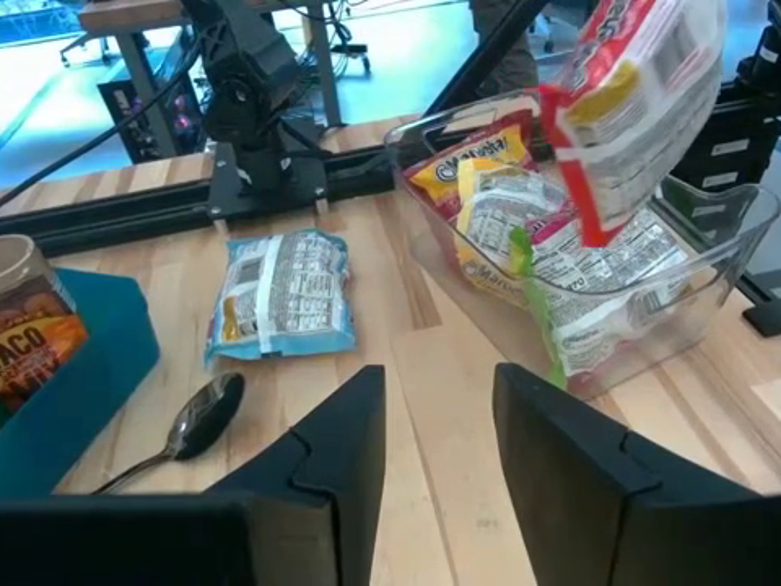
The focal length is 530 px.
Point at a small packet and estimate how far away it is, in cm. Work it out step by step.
Pixel: (282, 308)
Opposite edges: (219, 299), (342, 289)
Span in the image = √((342 - 219)² + (299 - 289)²) = 123 px
True span ≈ 9.8 cm
Depth = focal length · true span / span in the image = 530 · 9.8 / 123 = 42.2 cm
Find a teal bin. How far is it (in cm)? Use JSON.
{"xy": [25, 461], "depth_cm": 31.4}
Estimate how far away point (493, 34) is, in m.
0.50
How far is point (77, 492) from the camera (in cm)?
33.7
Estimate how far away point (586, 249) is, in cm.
33.9
